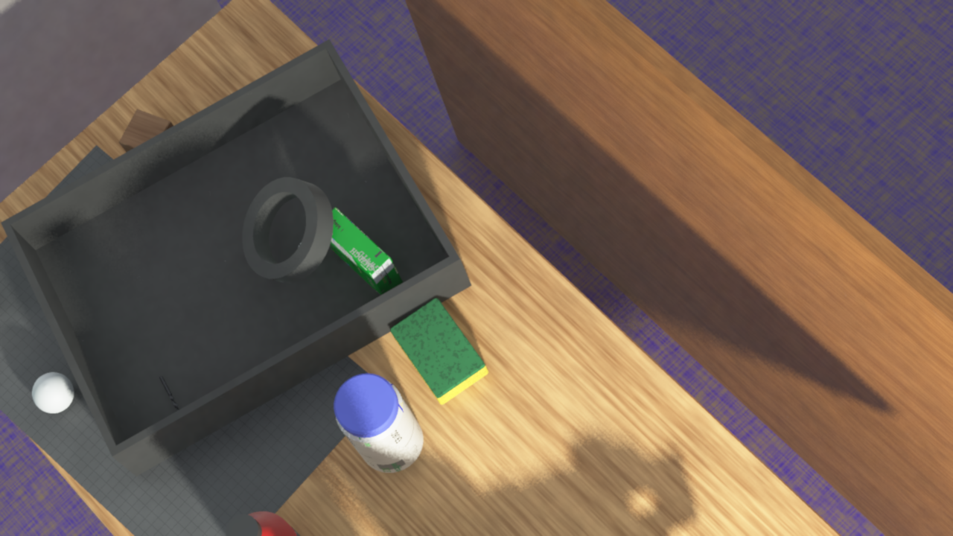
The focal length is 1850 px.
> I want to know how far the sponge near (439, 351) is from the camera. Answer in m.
1.89
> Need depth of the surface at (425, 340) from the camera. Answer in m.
1.90
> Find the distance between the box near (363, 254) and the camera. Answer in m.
1.89
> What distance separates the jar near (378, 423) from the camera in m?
1.76
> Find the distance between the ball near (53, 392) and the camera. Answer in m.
1.92
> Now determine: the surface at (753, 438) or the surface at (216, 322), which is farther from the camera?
surface at (753, 438)
